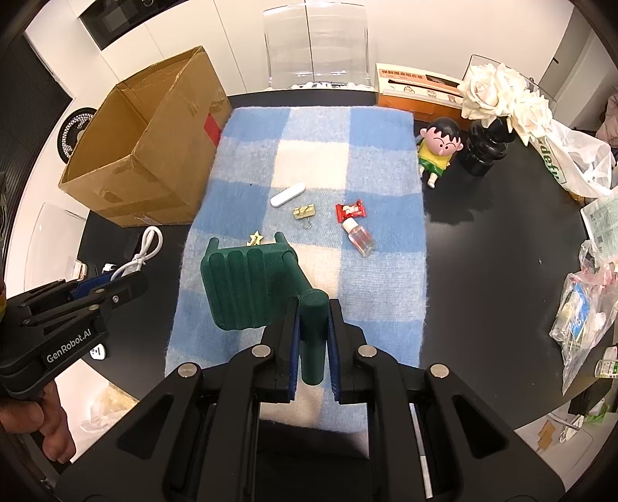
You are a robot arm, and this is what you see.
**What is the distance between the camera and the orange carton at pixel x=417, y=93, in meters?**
Roughly 0.40 m.

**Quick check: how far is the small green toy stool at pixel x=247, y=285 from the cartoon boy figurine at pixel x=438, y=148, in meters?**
Estimated: 0.39 m.

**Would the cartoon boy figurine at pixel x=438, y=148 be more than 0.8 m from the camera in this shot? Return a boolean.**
False

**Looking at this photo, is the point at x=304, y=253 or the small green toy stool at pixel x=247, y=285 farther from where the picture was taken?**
The point at x=304, y=253 is further.

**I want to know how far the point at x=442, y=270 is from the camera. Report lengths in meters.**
Roughly 0.35 m.

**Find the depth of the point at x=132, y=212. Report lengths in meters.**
Looks like 0.36 m.

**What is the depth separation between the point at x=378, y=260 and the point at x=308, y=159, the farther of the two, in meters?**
About 0.06 m.

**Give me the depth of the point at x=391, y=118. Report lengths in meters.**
Roughly 0.42 m from the viewpoint.

